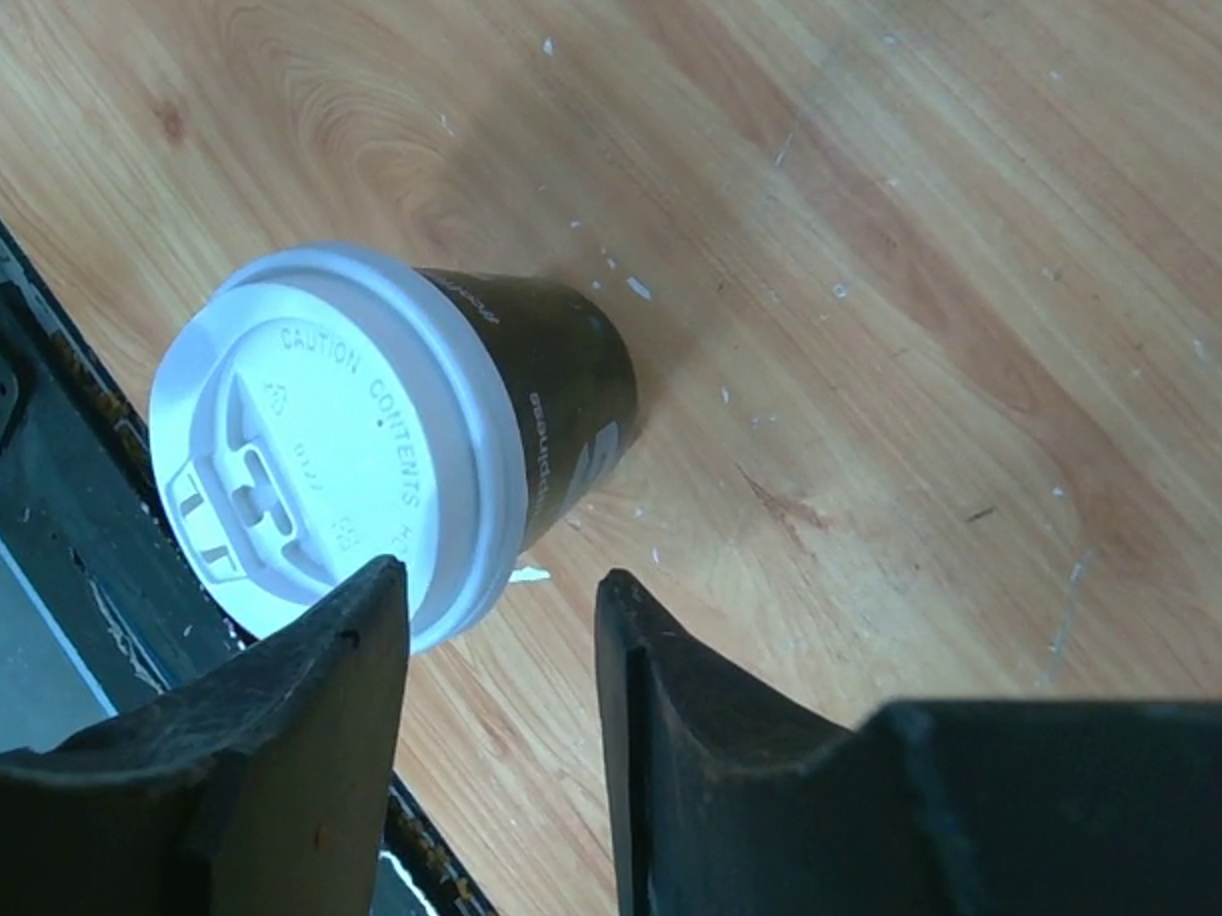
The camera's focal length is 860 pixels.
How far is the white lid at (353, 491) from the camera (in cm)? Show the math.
Physical size ≈ 8.5 cm
Edges: (250, 267), (425, 646)
Apparent size = √((425 - 250)² + (646 - 267)²) = 417 px
Distance from the camera = focal length × physical size / apparent size = 860 × 8.5 / 417 = 17.5 cm
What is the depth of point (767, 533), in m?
0.239
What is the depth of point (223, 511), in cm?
18.8
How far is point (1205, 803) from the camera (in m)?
0.032
